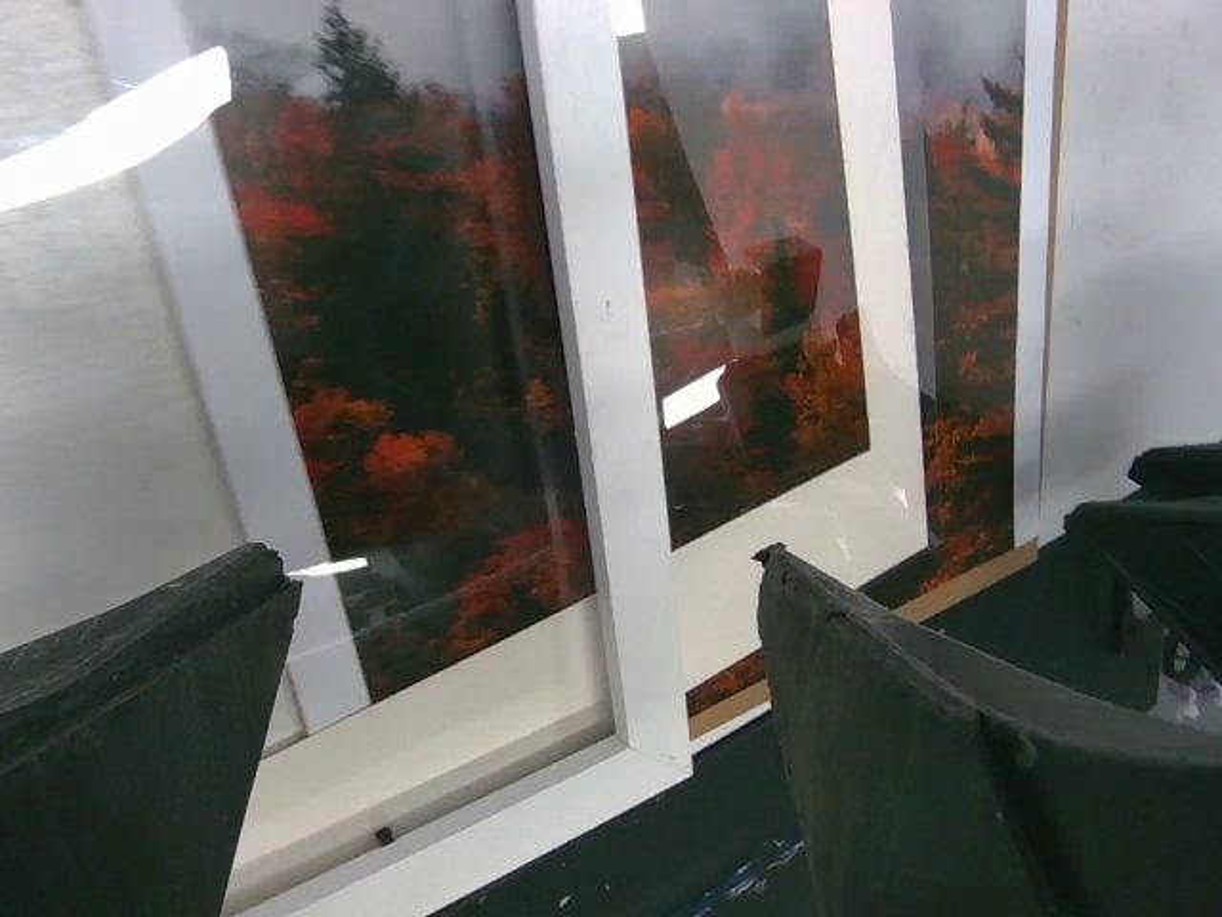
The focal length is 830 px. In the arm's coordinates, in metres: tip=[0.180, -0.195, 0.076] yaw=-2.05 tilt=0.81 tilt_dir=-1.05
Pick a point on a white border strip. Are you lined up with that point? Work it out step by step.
White border strip: pixel (142, 37)
Where the gripper would land if it went straight down: (400, 486)
Offset right in the picture ≈ -0.049 m
Offset up in the picture ≈ 0.095 m
Picture right, in the arm's axes = (cos(yaw), sin(yaw)) = (cos(-2.05), sin(-2.05)) = (-0.461, -0.887)
Picture up, in the arm's axes = (-sin(yaw), cos(yaw)) = (0.887, -0.461)
Move = offset right · picture right + offset up · picture up = -0.049 · (-0.461, -0.887) + 0.095 · (0.887, -0.461) = (0.107, 0.000) m
Target = tip + move = (0.180, -0.195) + (0.107, 0.000) = (0.287, -0.195) m
Distance to move = √(0.107² + 0.000²) = 0.107 m
Lined up (within 0.02 m)? 0.107 ≥ 0.02, so no
